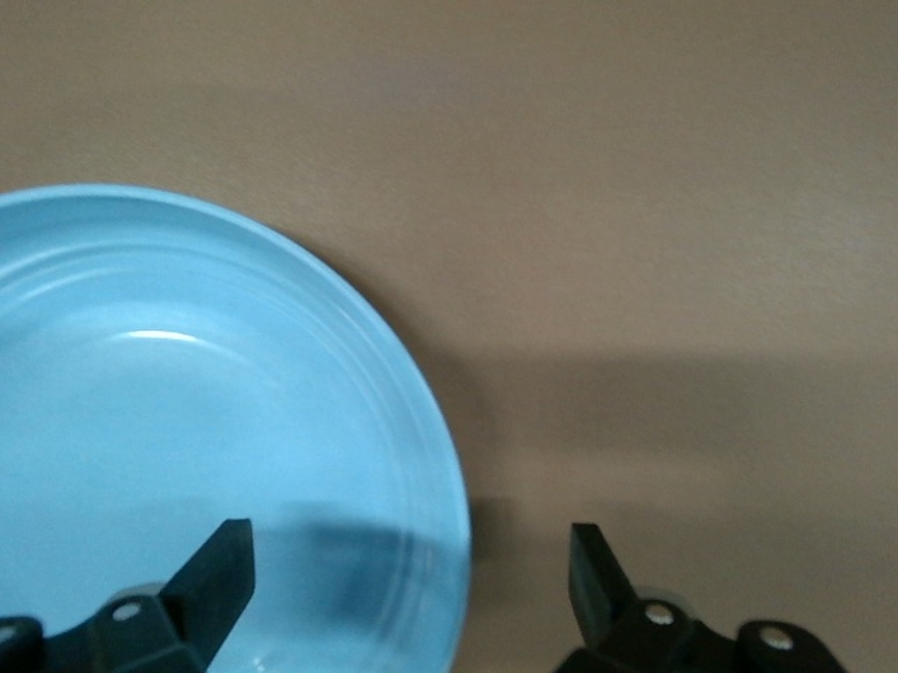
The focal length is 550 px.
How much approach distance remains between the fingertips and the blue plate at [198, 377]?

0.3 inches

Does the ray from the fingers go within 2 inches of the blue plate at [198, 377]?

no

